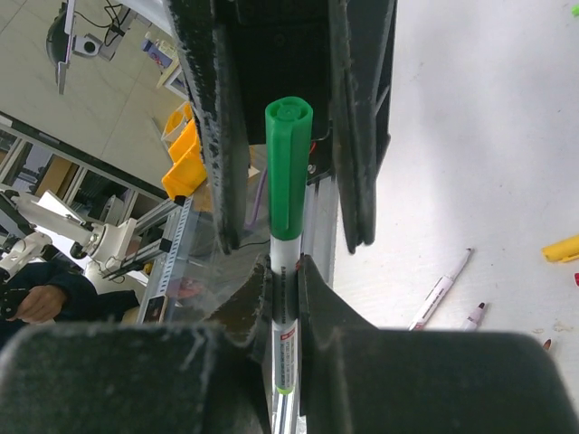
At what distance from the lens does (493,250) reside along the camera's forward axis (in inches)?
11.16

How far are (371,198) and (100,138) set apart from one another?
2900mm

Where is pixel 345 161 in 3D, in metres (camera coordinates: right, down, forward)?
(0.016, -0.017, 0.101)

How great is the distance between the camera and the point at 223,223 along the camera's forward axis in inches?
3.88

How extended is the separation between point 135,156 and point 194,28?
2.87 metres

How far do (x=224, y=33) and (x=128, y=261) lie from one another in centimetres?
94.4

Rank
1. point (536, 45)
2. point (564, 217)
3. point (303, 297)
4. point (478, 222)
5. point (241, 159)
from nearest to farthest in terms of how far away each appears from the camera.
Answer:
point (303, 297) → point (241, 159) → point (564, 217) → point (478, 222) → point (536, 45)

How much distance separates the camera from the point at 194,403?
0.099 feet

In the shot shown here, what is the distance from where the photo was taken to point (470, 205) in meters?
0.31

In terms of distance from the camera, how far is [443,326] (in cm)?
28.8

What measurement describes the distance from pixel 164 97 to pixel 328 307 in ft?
10.54

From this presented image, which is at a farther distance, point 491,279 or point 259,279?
point 491,279

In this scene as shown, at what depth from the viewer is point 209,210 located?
2.472 ft

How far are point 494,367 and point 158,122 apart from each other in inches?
123.67

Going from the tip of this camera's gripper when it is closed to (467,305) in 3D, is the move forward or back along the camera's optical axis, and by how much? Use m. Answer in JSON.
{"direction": "forward", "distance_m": 0.132}

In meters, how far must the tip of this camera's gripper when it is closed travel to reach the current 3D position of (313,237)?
0.31

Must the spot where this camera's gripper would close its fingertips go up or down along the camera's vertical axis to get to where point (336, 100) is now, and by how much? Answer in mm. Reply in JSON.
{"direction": "up", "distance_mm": 53}

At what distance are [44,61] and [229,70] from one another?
3.03 meters

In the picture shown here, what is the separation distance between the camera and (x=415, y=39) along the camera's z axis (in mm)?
468

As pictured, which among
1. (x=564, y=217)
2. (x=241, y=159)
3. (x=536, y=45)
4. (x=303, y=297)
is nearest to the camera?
(x=303, y=297)

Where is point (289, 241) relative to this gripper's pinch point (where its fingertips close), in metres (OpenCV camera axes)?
(0.001, -0.010, -0.034)

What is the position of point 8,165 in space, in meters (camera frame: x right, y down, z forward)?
(-1.857, -0.359, 2.292)

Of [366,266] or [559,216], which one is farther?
[366,266]

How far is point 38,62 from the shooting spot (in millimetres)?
2377

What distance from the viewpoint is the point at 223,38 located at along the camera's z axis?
110mm

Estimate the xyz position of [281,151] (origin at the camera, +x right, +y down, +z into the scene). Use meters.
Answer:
(-0.002, -0.018, 0.092)

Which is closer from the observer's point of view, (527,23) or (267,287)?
(267,287)
